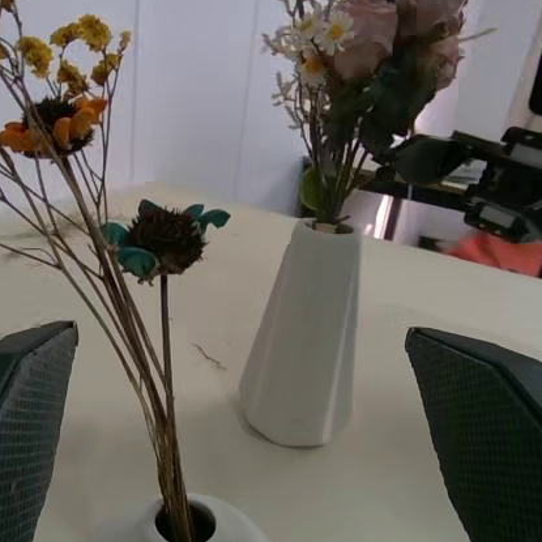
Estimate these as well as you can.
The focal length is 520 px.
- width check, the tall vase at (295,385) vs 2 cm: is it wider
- yes
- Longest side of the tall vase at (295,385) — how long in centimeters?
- 14.3 cm
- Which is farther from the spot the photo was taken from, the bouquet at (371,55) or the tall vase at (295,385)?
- the tall vase
